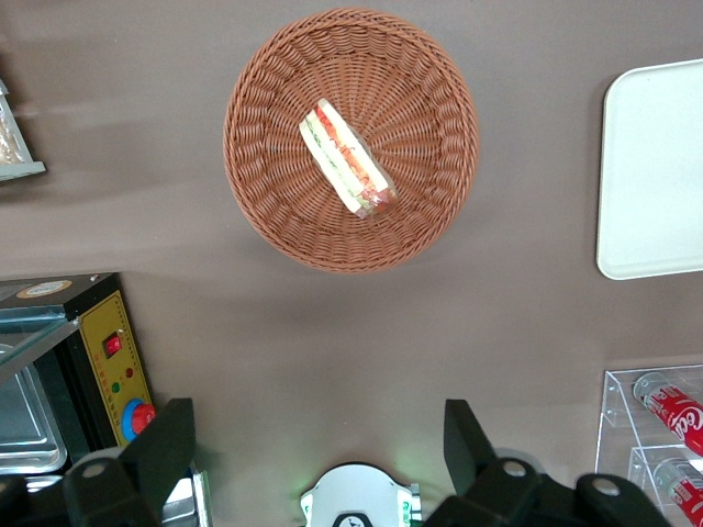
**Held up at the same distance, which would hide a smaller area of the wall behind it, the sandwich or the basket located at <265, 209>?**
The sandwich.

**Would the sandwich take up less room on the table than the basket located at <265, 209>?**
Yes.

